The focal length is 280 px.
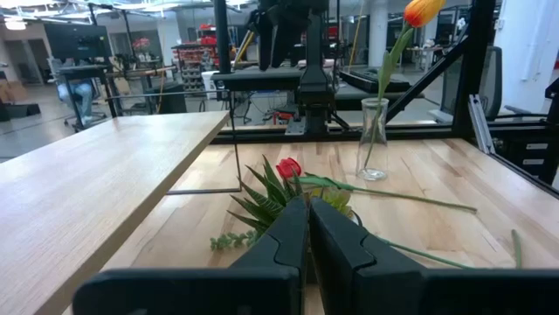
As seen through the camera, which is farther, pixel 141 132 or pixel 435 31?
pixel 435 31

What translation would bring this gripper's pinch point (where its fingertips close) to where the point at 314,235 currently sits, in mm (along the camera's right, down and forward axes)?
(0, 5, -19)

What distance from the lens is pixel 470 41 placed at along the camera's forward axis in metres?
0.64

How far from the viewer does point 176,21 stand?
3.78 meters

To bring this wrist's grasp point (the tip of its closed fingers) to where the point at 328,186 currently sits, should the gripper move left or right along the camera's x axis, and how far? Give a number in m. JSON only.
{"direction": "right", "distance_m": 0.046}

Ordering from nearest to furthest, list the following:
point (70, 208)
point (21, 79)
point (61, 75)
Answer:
point (70, 208) < point (61, 75) < point (21, 79)

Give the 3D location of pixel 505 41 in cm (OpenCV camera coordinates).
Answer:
(267.8, -142.1, 335.2)

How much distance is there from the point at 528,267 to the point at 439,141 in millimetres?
448

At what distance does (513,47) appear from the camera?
3285mm

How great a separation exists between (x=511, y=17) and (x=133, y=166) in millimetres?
4442

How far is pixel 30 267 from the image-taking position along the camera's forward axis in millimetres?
151

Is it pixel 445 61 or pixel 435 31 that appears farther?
pixel 435 31

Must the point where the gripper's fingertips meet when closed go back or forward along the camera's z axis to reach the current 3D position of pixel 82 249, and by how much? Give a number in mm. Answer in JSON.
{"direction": "forward", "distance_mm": 52}

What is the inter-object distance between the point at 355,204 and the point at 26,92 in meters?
5.58

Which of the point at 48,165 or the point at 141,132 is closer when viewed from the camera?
the point at 48,165

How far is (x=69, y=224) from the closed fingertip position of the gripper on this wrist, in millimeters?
169

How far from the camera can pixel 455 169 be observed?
576 millimetres

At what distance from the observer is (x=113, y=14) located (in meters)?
3.61

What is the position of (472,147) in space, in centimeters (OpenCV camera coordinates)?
(45.6, -3.1, 67.2)

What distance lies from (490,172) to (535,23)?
377.8 cm

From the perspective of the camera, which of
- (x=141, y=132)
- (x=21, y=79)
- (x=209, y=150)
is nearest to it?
(x=141, y=132)

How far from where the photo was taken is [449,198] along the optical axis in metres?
0.48

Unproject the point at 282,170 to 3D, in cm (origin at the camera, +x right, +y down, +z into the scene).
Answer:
(0.1, 1.9, 55.5)

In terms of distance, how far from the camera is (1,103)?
12.466 feet

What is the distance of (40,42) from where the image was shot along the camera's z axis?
4.04m

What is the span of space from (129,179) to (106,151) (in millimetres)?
108

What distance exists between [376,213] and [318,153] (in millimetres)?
277
